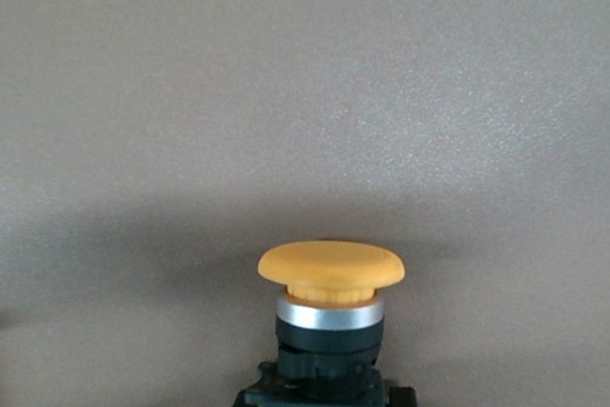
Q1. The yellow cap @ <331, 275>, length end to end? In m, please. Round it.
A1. About 0.04 metres.

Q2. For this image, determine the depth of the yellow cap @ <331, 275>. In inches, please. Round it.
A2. About 5 inches.

